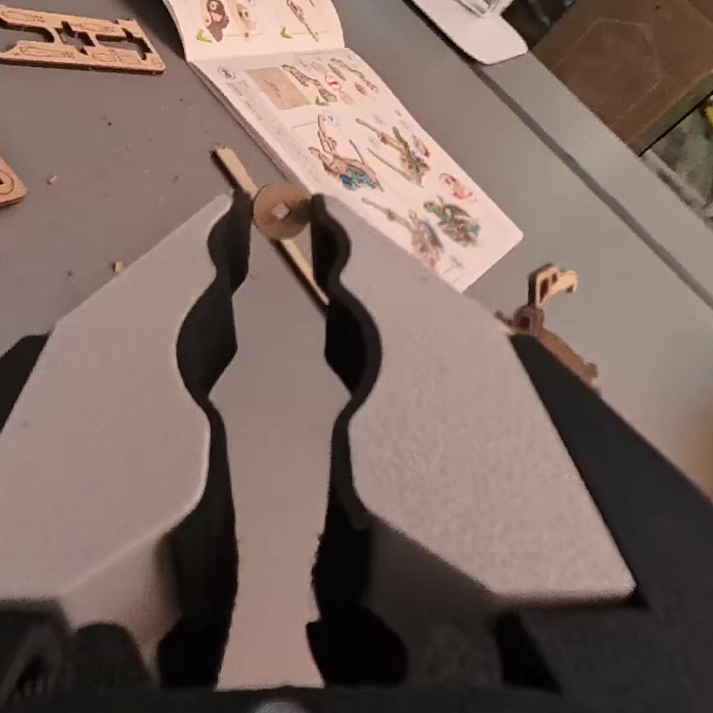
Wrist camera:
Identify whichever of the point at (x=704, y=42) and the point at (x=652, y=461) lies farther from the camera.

point at (x=704, y=42)

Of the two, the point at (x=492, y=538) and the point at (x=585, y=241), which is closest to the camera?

point at (x=492, y=538)

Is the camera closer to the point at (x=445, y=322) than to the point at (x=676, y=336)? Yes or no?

Yes

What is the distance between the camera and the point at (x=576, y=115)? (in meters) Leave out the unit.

0.627

